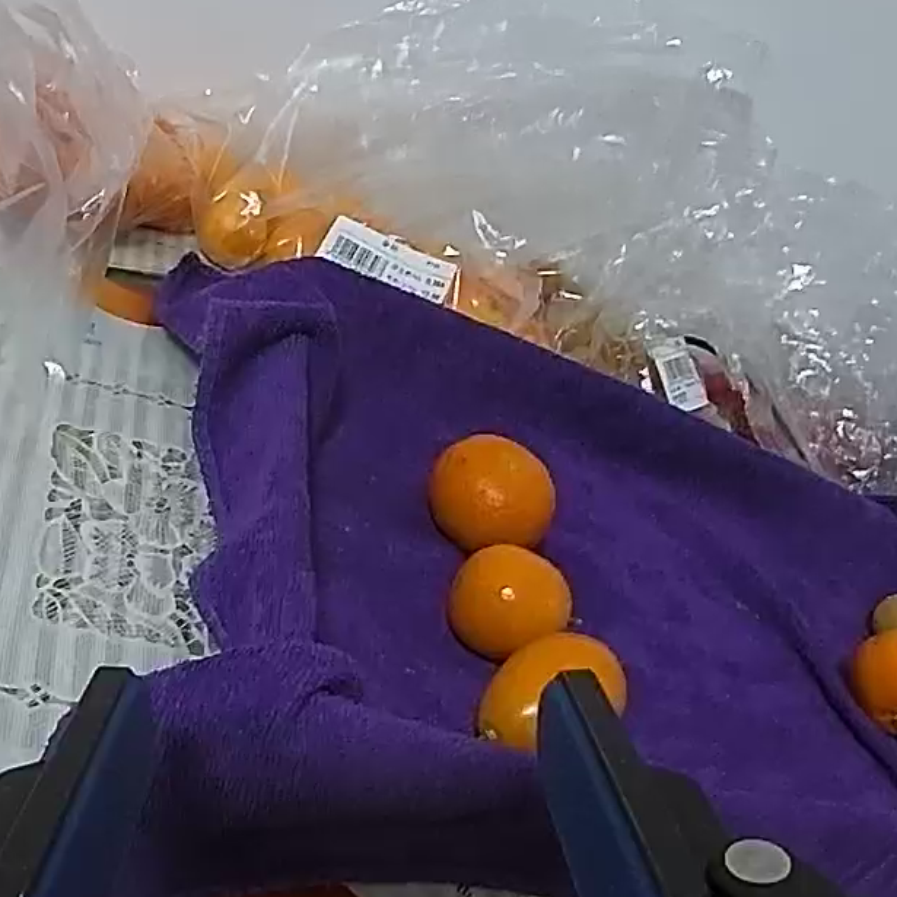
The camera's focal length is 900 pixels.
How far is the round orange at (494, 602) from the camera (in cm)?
24.5
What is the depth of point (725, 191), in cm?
44.3
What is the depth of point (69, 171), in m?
0.300
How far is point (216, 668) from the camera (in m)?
0.160
